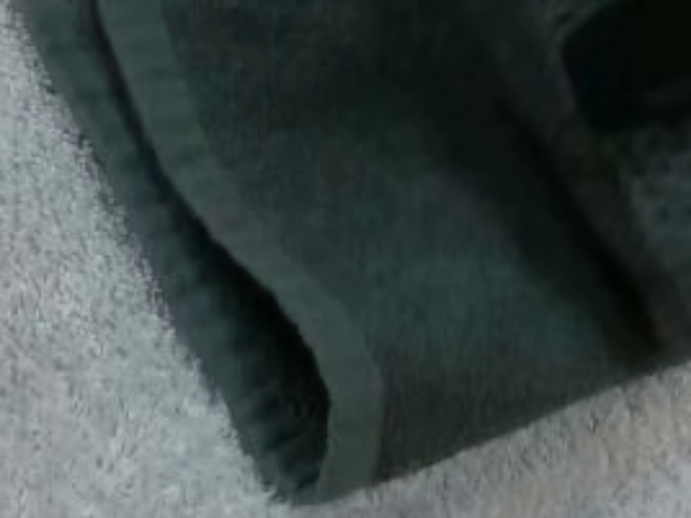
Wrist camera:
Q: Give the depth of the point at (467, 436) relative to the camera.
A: About 35.3 centimeters.
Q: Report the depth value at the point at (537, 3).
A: About 33.0 centimeters.
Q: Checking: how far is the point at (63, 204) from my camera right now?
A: About 33.7 centimeters.
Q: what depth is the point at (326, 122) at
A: About 36.4 centimeters.
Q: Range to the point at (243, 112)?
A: About 35.6 centimeters.
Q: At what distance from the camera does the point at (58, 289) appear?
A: About 32.9 centimeters.
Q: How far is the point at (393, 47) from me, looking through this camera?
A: About 37.9 centimeters.
